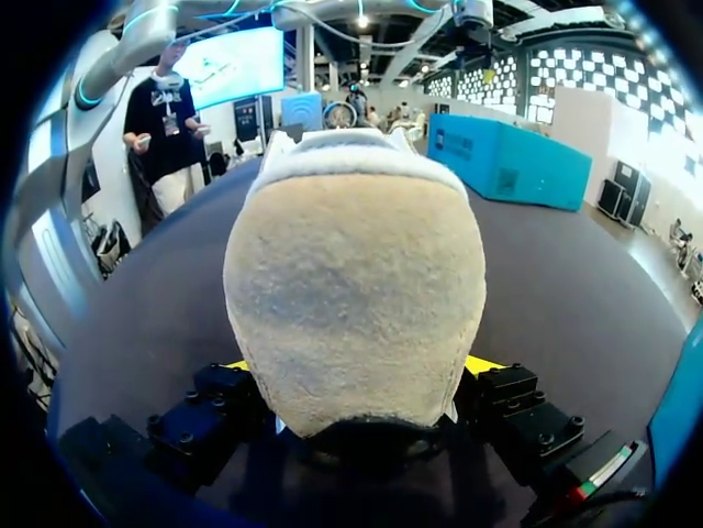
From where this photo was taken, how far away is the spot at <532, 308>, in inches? 6.2
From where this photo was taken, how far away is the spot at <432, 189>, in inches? 1.8
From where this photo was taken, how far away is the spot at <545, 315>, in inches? 5.9
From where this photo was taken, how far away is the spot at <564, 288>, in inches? 6.8
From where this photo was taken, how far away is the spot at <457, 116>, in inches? 15.6
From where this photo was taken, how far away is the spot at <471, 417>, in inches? 2.8
